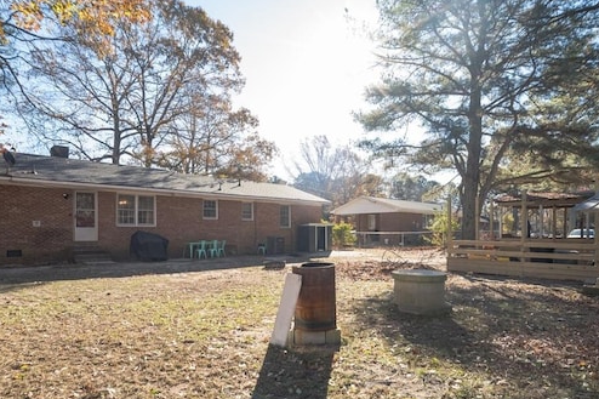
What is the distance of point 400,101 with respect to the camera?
49.9 feet

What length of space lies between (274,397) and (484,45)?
9694 millimetres

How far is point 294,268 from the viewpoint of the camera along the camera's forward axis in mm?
4829

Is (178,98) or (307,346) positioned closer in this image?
(307,346)

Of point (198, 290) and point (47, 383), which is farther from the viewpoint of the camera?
point (198, 290)

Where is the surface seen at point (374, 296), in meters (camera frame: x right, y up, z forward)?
(1.56, -2.06, 8.04)

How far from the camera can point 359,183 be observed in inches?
1785

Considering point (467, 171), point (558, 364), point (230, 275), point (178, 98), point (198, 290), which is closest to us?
point (558, 364)

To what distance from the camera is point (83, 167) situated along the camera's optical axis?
614 inches

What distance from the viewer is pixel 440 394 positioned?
3556 mm

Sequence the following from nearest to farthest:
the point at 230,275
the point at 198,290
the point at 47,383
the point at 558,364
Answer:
the point at 47,383 → the point at 558,364 → the point at 198,290 → the point at 230,275

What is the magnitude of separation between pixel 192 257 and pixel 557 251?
43.7ft

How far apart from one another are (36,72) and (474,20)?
12597 millimetres

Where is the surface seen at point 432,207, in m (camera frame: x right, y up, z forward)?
(12.45, -0.89, 36.41)

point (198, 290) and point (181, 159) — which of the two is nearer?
point (198, 290)

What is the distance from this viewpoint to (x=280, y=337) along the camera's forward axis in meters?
4.77

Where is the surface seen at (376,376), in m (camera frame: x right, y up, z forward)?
(0.81, -1.87, 3.99)

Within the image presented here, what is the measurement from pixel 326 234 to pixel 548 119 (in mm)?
11335

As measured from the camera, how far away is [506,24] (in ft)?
19.8

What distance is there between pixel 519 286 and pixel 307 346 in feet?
23.3

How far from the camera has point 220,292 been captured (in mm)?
8398

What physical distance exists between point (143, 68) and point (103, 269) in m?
18.2

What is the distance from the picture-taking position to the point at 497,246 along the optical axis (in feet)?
40.9
